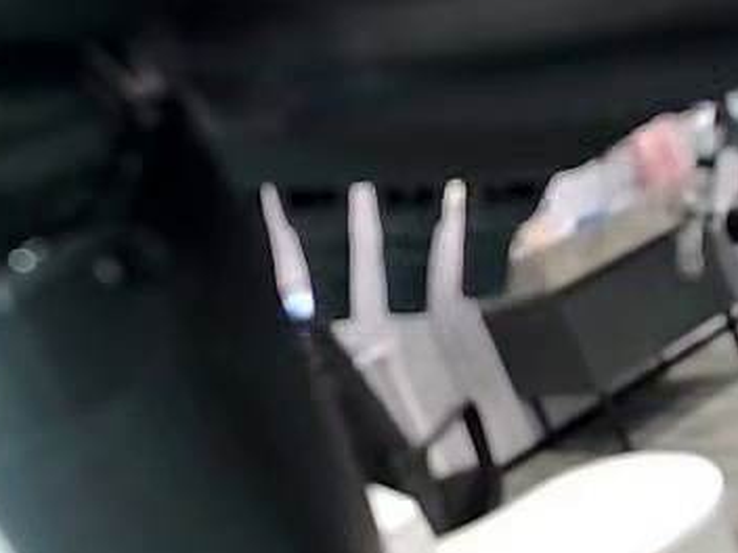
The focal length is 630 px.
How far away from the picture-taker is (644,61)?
0.057m

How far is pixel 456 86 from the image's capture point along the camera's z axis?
0.199ft

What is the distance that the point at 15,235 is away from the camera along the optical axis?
2.51 inches

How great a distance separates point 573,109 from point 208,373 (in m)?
0.047

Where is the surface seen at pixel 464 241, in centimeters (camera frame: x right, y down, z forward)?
(1.5, -0.5, 9.9)

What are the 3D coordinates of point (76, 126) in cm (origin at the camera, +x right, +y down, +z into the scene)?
(-2.6, -1.3, 6.0)

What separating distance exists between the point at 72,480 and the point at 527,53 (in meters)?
0.062

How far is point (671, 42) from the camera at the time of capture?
5.5 cm

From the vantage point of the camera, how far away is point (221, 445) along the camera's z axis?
7.0 cm

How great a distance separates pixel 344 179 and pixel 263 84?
1.6 centimetres

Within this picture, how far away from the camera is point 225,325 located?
71mm

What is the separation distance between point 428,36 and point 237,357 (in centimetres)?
3.9

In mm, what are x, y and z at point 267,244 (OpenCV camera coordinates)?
(-12, -4, 76)

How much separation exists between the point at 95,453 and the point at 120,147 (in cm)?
3.1

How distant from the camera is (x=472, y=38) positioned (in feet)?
0.181

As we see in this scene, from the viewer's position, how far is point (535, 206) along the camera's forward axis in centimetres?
9.0

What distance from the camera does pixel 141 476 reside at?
0.223ft

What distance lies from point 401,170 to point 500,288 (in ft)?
0.169
